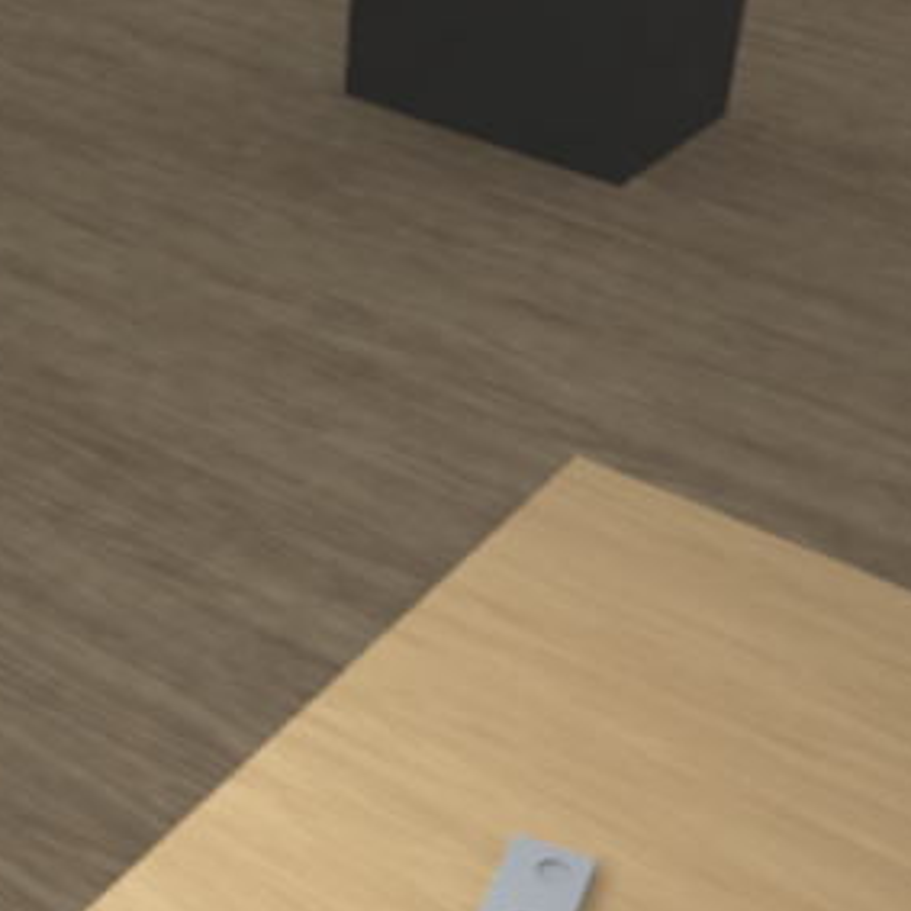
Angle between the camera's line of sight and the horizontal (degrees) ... 34
